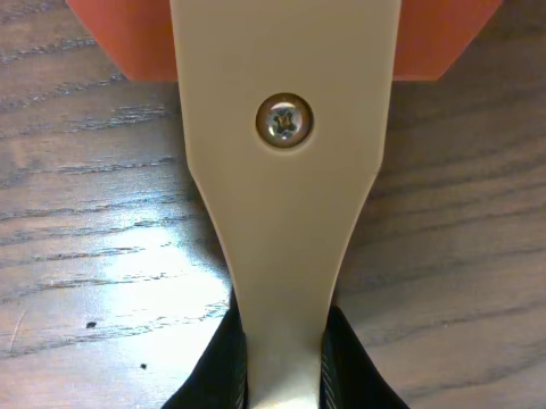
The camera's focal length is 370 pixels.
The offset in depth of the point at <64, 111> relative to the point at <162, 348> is -2.6 cm.
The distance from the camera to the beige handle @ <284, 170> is 6.5 cm.
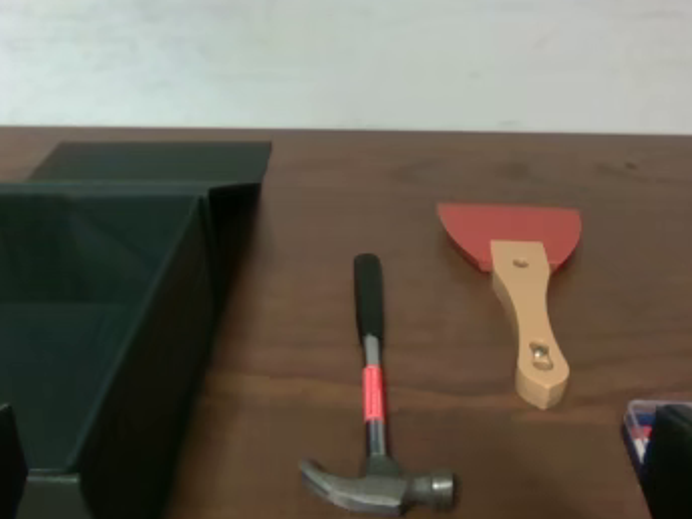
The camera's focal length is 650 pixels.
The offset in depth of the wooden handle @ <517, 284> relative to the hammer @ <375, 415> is 6.7 cm.
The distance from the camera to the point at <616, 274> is 41.3 cm.
